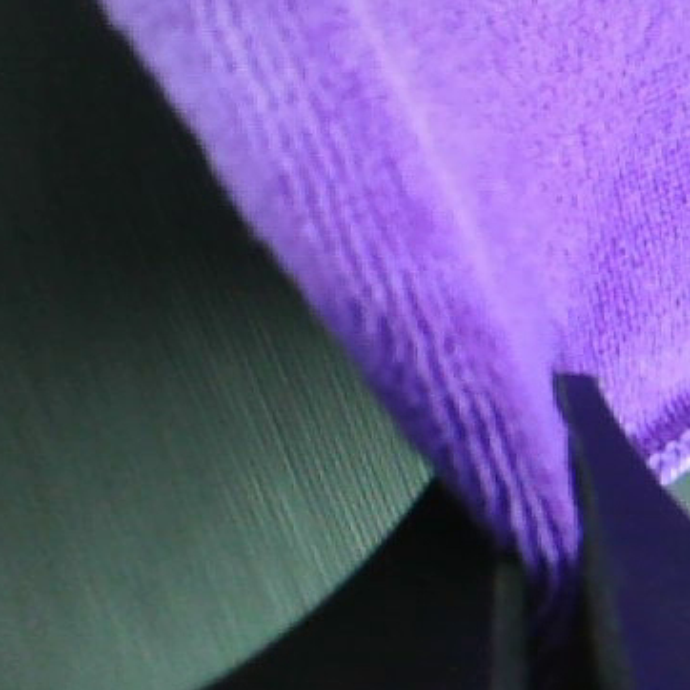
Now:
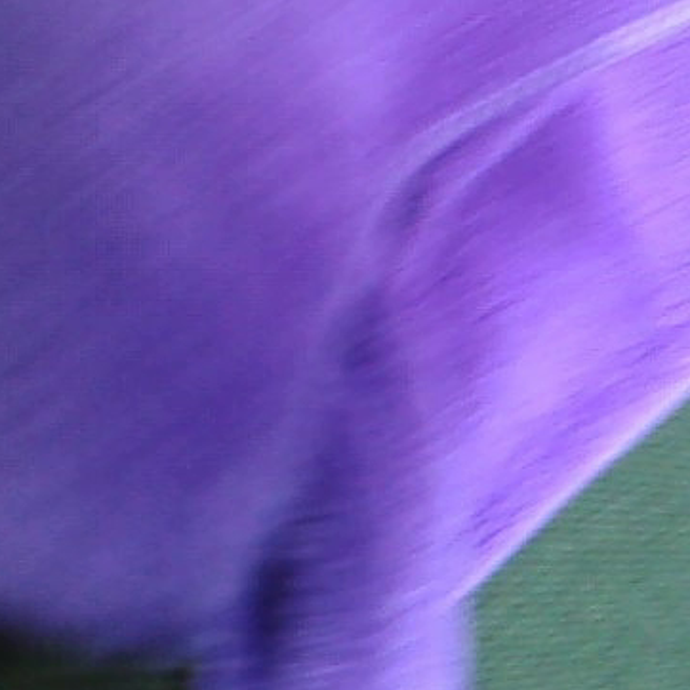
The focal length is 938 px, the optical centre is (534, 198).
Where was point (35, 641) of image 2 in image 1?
on the gripper
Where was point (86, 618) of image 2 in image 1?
on the gripper
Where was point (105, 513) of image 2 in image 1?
on the gripper
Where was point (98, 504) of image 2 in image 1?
on the gripper
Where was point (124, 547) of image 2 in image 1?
on the gripper
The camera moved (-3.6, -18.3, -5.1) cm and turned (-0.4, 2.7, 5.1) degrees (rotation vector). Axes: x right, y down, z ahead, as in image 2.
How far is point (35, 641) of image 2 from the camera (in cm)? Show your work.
Match in image 1: it moves with the camera, so can't triangulate
Depth by eye ≈ 7.0 cm
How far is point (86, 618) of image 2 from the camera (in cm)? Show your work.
Match in image 1: it moves with the camera, so can't triangulate
Depth by eye ≈ 7.9 cm
